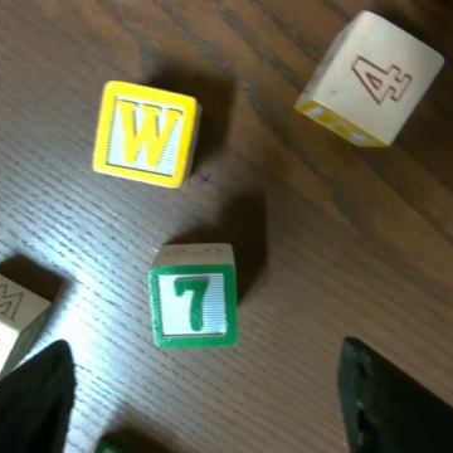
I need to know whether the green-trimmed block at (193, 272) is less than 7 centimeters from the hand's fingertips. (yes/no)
Yes.
